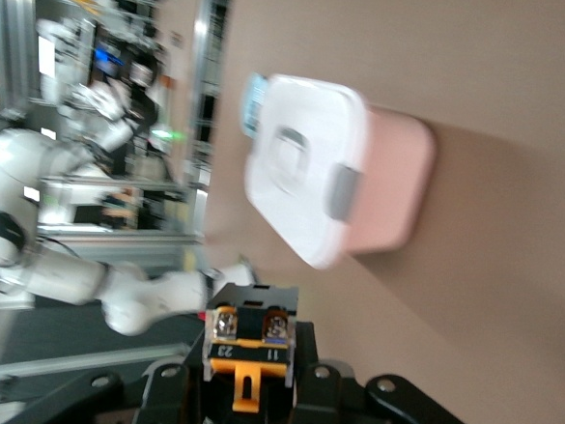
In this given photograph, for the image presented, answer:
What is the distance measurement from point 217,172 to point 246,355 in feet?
4.704

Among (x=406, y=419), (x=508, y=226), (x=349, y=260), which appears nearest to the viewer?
(x=406, y=419)

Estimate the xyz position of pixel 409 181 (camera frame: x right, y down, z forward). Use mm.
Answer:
(170, -42, 501)

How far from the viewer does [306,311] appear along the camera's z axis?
0.796 metres

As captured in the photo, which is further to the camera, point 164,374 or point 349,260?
point 349,260

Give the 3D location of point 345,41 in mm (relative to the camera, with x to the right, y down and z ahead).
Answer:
(121, -331, 716)

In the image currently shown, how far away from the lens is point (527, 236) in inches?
15.22

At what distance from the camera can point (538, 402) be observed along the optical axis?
370 millimetres

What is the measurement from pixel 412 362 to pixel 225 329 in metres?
0.476

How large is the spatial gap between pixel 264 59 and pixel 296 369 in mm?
1095

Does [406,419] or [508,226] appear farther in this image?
[508,226]

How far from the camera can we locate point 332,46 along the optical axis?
2.479 feet

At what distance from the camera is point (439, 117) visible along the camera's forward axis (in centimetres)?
49.8

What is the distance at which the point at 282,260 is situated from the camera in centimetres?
92.0

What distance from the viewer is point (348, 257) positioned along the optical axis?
672mm

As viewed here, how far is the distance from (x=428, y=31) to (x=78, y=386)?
0.580m

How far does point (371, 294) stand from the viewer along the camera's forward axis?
60.8cm

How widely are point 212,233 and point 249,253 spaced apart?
439 millimetres

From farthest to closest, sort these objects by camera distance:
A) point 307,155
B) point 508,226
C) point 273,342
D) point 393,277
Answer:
point 393,277 > point 307,155 > point 508,226 > point 273,342

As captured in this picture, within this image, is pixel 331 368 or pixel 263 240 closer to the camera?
pixel 331 368

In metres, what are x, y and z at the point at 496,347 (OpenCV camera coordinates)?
(0.238, 0.150, 0.411)

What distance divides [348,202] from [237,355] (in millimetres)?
353

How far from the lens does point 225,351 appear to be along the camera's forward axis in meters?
0.113
